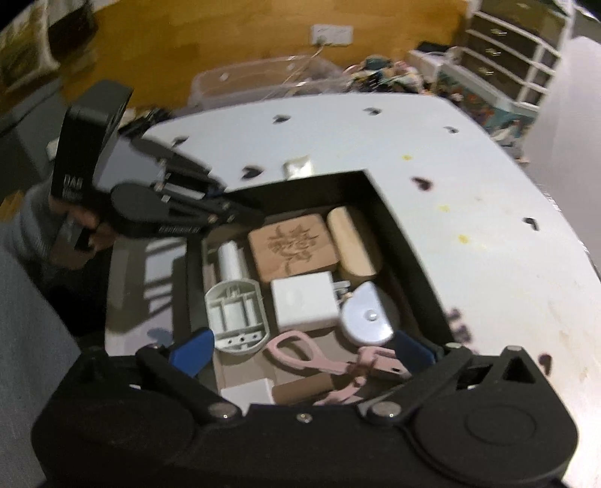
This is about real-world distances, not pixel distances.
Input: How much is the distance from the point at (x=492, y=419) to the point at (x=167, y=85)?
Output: The direct distance between the point at (x=492, y=419) and the point at (x=167, y=85) works out to 120.6 centimeters.
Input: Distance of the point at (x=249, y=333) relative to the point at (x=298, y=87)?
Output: The 3D distance between the point at (x=298, y=87) and the point at (x=249, y=333) comes to 56.5 centimeters.
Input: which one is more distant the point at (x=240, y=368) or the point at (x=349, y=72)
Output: Comparing the point at (x=349, y=72) and the point at (x=240, y=368), the more distant object is the point at (x=349, y=72).
